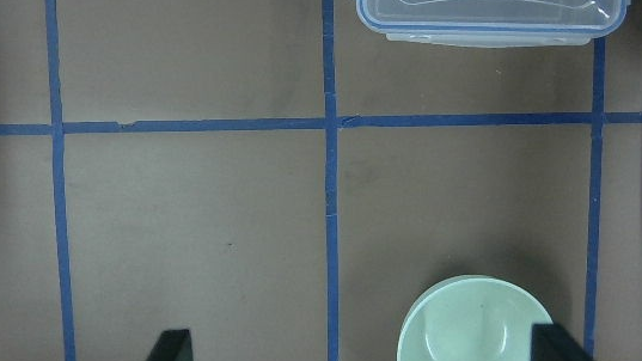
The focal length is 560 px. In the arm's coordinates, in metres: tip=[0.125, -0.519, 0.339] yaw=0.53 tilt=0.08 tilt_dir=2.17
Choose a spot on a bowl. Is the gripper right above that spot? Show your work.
Bowl: pixel (466, 330)
Where the gripper would land: (333, 190)
Error right in the picture ≈ 0.118 m
Error up in the picture ≈ -0.129 m
Picture right, in the arm's axes = (cos(yaw), sin(yaw)) = (cos(0.53), sin(0.53)) = (0.863, 0.506)
Picture up, in the arm's axes = (-sin(yaw), cos(yaw)) = (-0.506, 0.863)
Move = error right * picture right + error up * picture up = 0.118 * (0.863, 0.506) + (-0.129) * (-0.506, 0.863) = (0.167, -0.052) m
Target = tip + move = (0.125, -0.519) + (0.167, -0.052) = (0.292, -0.571) m
Distance to move = sqrt(0.167^2 + (-0.052)^2) = 0.175 m
Lined up (within 0.02 m)? 0.175 >= 0.02, so no
